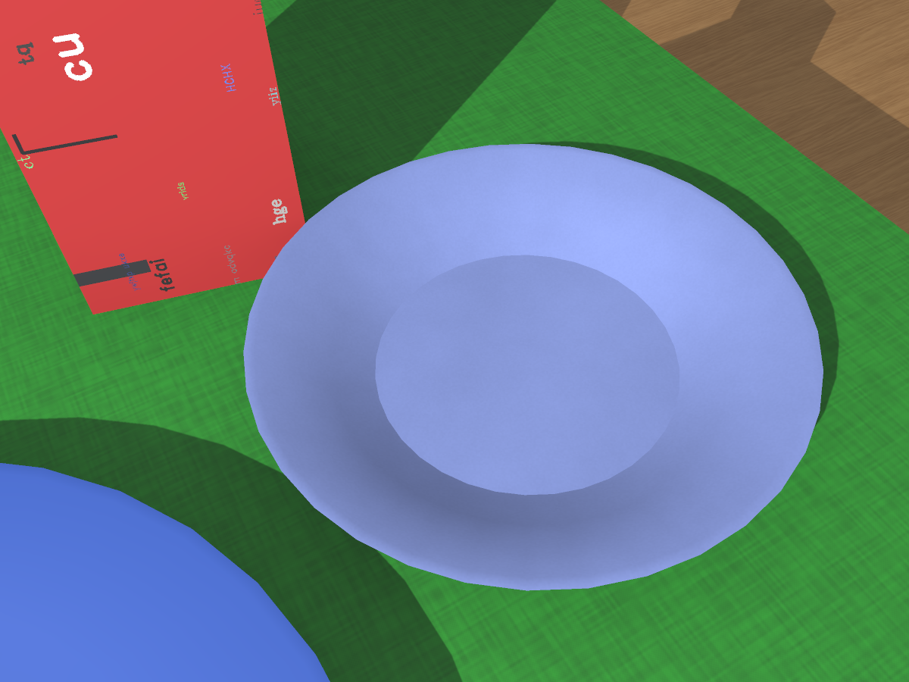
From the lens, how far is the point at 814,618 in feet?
0.730

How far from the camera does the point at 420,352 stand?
274 mm

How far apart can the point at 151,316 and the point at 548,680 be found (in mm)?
167

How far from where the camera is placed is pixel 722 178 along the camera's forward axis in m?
0.328

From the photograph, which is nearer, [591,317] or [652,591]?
[652,591]

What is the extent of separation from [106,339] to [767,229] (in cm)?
22.2

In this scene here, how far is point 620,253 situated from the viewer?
0.293 m

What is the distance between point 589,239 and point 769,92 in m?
1.358

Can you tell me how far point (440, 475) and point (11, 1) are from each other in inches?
6.16

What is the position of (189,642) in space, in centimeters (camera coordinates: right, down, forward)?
(-6.0, 6.8, 20.5)

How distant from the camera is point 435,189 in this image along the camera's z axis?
0.988ft

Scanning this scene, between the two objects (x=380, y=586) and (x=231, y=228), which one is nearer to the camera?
(x=380, y=586)

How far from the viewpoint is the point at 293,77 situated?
14.70 inches

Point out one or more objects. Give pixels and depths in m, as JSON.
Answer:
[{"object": "plate", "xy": [533, 367], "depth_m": 0.269}]

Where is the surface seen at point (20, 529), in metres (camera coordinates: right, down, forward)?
(-0.107, 0.046, 0.222)

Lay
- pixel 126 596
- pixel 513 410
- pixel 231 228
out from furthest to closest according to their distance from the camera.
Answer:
1. pixel 231 228
2. pixel 513 410
3. pixel 126 596

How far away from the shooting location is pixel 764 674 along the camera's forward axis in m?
0.214

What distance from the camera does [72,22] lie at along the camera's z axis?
219 mm
